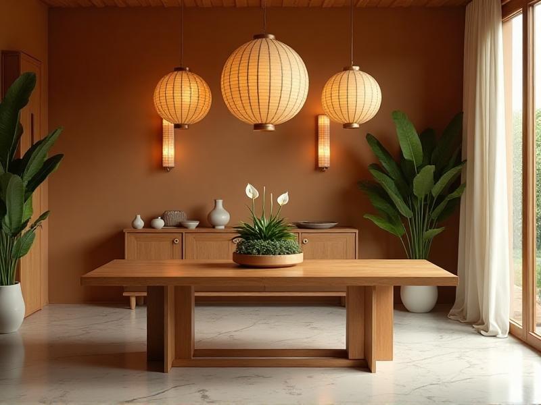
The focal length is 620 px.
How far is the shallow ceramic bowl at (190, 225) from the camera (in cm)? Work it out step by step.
Opposite edges: (180, 223), (199, 223)
True size: about 18.9 cm
Size in the image = 199 - 180 = 19 px
Distance = focal length * true size / size in the image = 620 * 18.9 / 19 = 616.7 cm
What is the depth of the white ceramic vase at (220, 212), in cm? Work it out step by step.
Opposite edges: (219, 199), (219, 229)
True size: about 30.7 cm
Size in the image = 229 - 199 = 30 px
Distance = focal length * true size / size in the image = 620 * 30.7 / 30 = 634.5 cm
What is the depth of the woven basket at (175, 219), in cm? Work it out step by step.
Opposite edges: (161, 217), (186, 217)
True size: about 26.7 cm
Size in the image = 186 - 161 = 25 px
Distance = focal length * true size / size in the image = 620 * 26.7 / 25 = 662.2 cm
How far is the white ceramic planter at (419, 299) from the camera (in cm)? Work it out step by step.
Opposite edges: (400, 298), (437, 298)
True size: about 36.5 cm
Size in the image = 437 - 400 = 37 px
Distance = focal length * true size / size in the image = 620 * 36.5 / 37 = 611.6 cm
